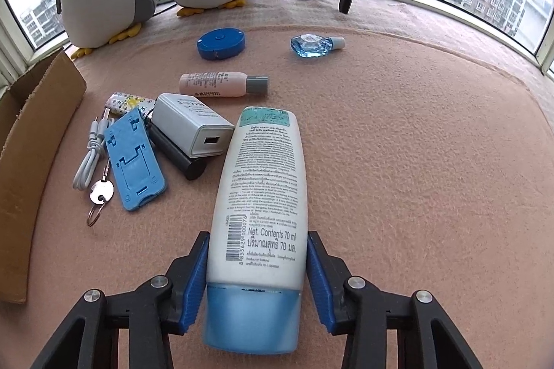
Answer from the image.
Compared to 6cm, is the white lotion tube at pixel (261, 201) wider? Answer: nope
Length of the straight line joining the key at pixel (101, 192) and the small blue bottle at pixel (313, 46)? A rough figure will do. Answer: 22cm
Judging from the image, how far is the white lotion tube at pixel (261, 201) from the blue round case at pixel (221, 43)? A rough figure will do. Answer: 18cm
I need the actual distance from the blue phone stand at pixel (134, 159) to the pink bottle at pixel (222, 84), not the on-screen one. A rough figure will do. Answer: 9cm
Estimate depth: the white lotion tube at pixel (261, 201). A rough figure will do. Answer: 10cm
